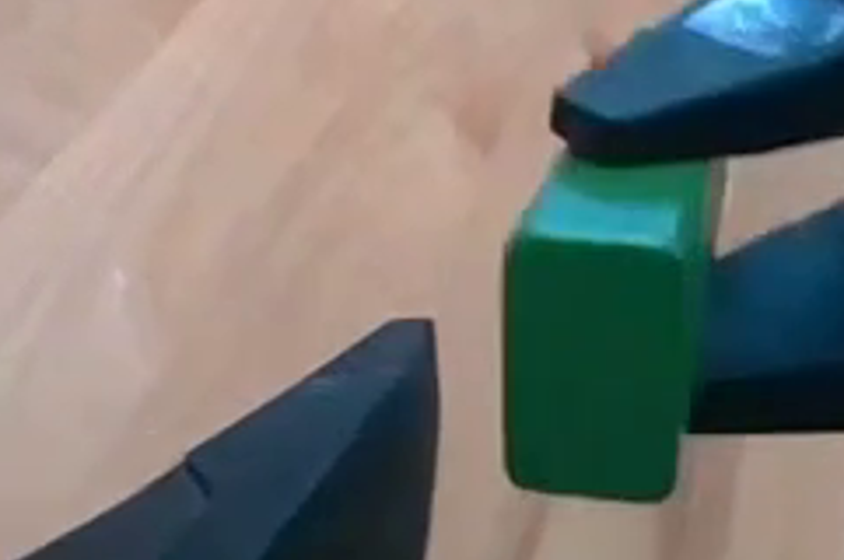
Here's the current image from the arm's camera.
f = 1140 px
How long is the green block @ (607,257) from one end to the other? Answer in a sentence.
A ruler laid along the green block @ (607,257) would read about 0.030 m.
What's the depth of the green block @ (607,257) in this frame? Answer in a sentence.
In camera coordinates, the green block @ (607,257) has a depth of 0.094 m.
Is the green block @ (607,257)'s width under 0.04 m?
yes
